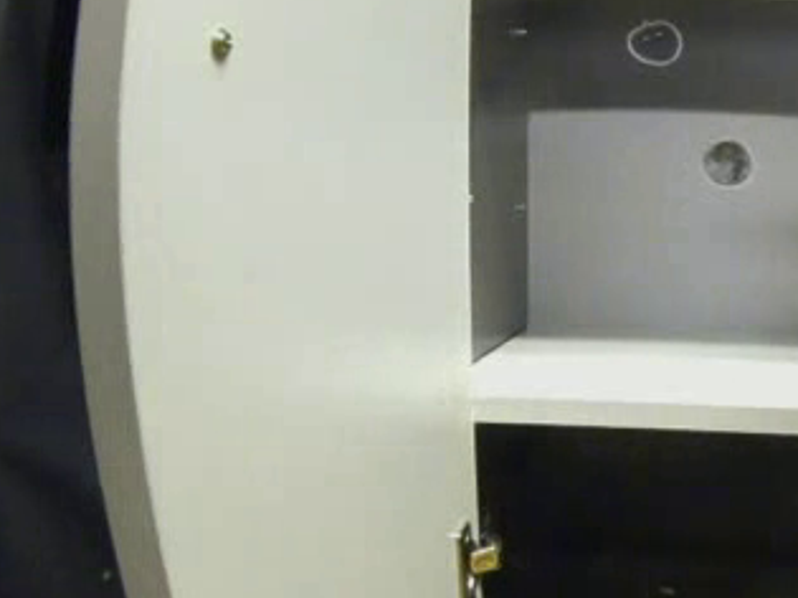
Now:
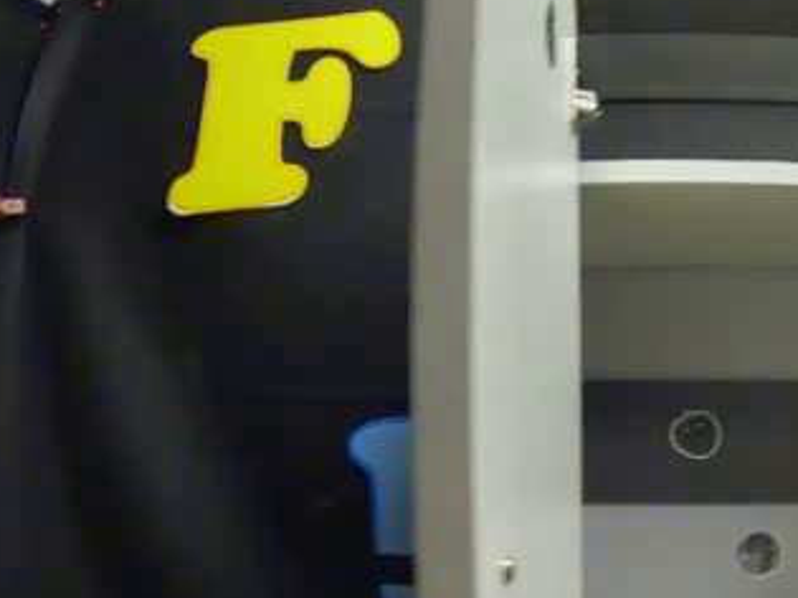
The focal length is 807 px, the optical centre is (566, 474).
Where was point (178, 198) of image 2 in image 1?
out of view
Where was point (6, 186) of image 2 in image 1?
out of view
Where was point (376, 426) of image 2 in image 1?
hidden
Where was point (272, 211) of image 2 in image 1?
out of view
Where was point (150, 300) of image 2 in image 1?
hidden
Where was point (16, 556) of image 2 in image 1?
out of view
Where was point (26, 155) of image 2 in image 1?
out of view
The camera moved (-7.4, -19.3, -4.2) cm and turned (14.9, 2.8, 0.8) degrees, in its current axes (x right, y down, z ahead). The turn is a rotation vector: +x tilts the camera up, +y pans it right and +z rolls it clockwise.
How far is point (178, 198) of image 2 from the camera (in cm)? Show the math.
Match in image 1: out of view, so can't triangulate
Estimated depth ≈ 89.5 cm
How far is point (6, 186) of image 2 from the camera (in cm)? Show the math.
Match in image 1: out of view, so can't triangulate
Estimated depth ≈ 82.3 cm
